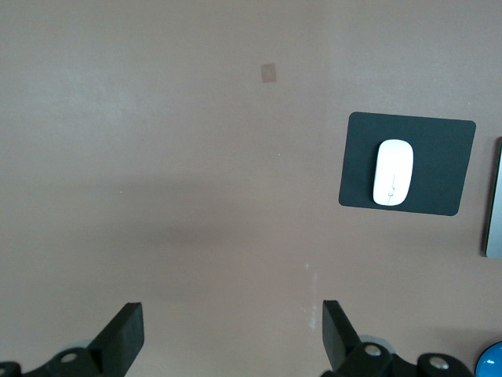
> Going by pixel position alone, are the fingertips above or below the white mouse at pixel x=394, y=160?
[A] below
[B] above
A
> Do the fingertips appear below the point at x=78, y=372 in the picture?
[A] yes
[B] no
B
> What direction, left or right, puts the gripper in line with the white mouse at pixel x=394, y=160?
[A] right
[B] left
A
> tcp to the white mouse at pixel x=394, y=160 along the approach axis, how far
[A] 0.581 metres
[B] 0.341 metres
B
